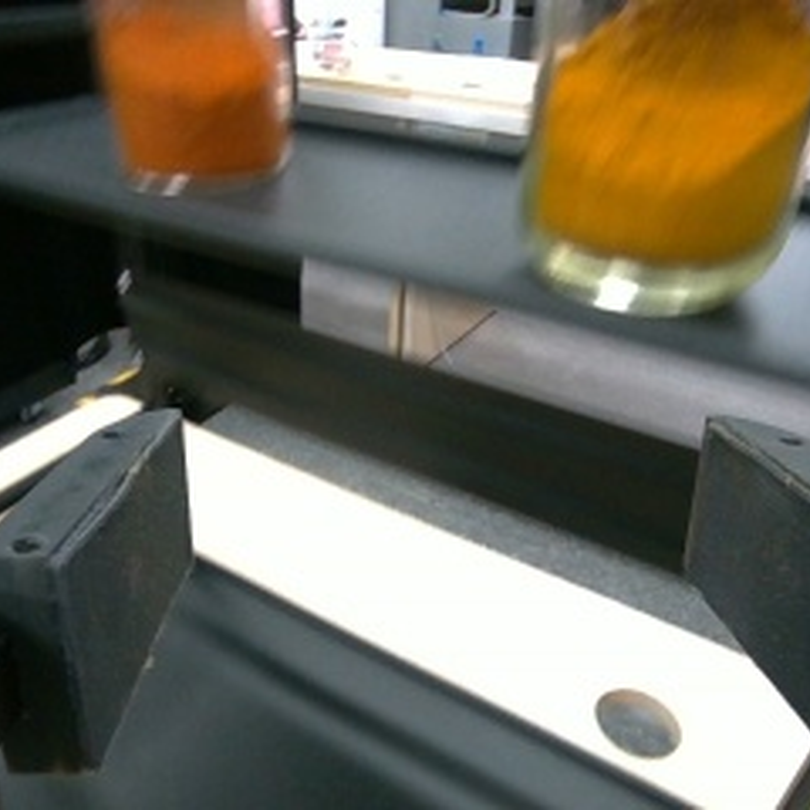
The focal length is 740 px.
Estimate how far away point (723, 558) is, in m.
0.095
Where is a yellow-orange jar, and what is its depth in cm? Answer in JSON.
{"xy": [669, 153], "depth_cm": 16.8}
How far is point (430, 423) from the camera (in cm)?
32.7
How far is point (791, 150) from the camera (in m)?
0.171
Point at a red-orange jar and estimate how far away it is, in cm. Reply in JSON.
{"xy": [197, 86], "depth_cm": 24.5}
